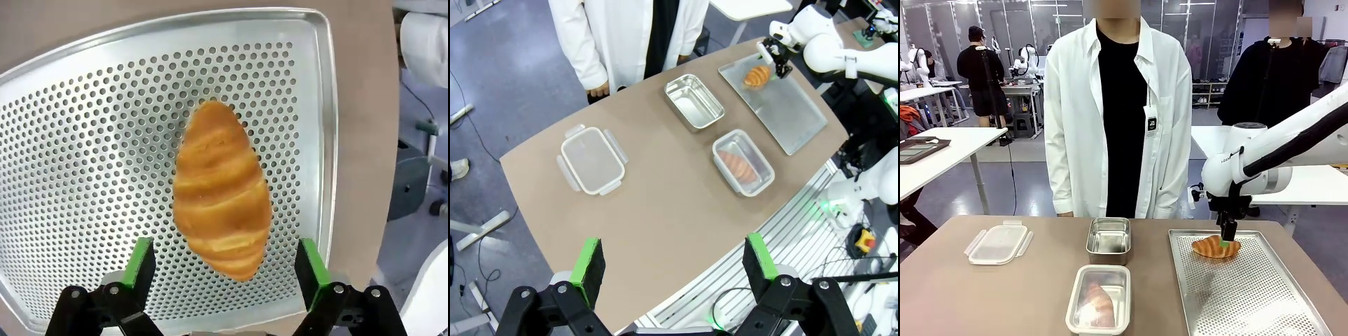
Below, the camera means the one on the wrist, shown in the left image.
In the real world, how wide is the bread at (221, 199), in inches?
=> 2.5in
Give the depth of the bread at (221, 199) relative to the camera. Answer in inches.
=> 6.1in
